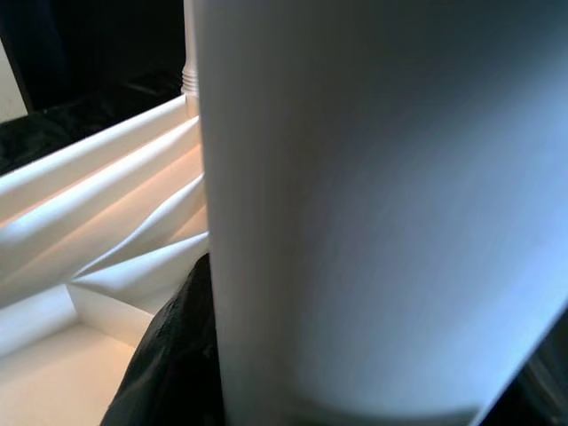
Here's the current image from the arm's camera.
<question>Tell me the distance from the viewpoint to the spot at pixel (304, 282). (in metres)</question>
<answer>0.055 m</answer>
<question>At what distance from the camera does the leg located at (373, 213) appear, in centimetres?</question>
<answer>4.9 cm</answer>
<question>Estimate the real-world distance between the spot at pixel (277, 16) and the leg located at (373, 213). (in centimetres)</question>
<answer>2.8 cm</answer>
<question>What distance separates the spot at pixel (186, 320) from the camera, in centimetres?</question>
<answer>6.5 cm</answer>
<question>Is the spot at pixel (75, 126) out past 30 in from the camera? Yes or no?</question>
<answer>no</answer>
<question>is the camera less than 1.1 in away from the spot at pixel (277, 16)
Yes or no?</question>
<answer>no</answer>
